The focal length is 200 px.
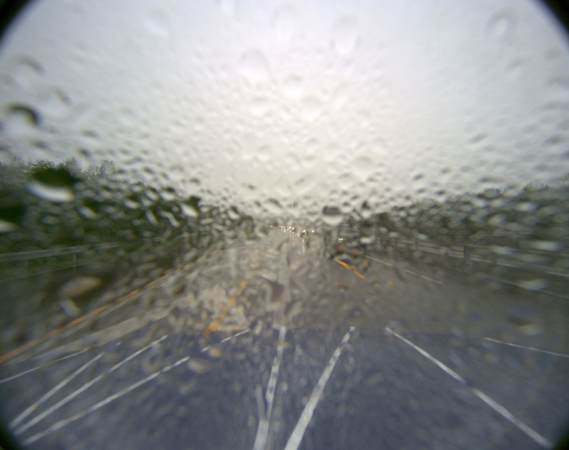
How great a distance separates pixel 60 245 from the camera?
1226 cm

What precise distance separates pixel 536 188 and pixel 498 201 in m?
5.25

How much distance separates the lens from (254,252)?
12962 millimetres

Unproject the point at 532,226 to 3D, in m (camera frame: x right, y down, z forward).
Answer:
(37.91, -0.16, 30.63)

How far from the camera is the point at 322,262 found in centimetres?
897

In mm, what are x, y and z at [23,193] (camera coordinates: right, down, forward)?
(-13954, -1810, 10646)

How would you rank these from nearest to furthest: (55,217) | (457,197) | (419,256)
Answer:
(419,256)
(55,217)
(457,197)

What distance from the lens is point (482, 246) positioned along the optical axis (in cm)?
1309

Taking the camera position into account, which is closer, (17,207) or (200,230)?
(17,207)

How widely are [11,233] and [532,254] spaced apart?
87.2ft

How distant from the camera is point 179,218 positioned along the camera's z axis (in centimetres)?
3197

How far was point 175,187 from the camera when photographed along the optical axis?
1369 inches

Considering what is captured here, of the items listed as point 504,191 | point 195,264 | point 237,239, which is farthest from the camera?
point 504,191

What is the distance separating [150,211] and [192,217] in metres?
15.0

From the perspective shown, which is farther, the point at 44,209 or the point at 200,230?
the point at 200,230

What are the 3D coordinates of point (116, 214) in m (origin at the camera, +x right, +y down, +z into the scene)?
(-14.33, -1.12, 16.93)

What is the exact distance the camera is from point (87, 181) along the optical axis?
17.7 m

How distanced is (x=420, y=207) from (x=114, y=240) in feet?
216

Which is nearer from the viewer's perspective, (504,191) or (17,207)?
(17,207)

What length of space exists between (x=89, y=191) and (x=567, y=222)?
56.1m

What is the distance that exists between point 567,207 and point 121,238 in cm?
5375

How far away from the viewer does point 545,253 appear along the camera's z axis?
9.87 m

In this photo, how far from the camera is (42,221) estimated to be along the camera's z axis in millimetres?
11855
